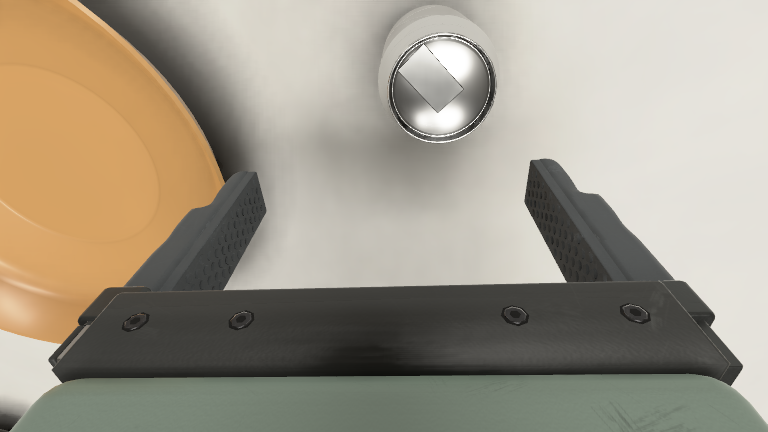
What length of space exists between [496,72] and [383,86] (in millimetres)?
46

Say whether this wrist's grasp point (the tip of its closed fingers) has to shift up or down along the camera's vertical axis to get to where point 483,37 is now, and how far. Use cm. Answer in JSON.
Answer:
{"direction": "up", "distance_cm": 5.8}

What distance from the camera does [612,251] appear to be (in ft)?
0.33

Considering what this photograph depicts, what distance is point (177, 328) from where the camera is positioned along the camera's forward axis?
0.237 ft

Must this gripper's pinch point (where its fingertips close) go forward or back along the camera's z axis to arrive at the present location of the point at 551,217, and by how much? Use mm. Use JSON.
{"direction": "back", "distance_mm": 31}

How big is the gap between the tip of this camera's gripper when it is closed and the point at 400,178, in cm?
10.0

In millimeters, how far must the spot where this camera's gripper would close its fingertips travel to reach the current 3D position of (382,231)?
125

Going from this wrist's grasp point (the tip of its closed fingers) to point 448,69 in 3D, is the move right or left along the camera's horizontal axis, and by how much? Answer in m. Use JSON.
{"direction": "right", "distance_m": 0.022}

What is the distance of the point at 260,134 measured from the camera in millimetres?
249

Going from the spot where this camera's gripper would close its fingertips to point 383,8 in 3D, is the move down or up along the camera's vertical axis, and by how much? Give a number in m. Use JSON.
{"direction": "up", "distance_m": 0.099}

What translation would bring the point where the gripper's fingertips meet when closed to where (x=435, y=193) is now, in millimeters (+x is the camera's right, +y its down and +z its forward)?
(32, -3, 104)

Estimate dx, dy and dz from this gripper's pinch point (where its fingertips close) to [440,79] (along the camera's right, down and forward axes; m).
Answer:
(0.019, -0.041, -0.011)

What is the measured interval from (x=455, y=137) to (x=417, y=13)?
0.06 metres

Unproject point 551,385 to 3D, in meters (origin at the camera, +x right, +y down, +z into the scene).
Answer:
(0.025, 0.025, 0.057)

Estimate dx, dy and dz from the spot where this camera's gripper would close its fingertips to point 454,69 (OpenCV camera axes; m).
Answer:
(0.024, -0.045, -0.012)

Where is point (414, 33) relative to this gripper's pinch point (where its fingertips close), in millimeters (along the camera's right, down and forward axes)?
(9, -58, -13)

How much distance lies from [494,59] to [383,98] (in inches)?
1.87

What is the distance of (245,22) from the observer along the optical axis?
0.702 feet

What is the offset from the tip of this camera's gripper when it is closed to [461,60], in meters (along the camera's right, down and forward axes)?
(0.027, -0.048, -0.014)

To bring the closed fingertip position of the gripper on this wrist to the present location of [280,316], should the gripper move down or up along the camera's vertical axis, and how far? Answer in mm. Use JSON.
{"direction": "down", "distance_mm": 31}
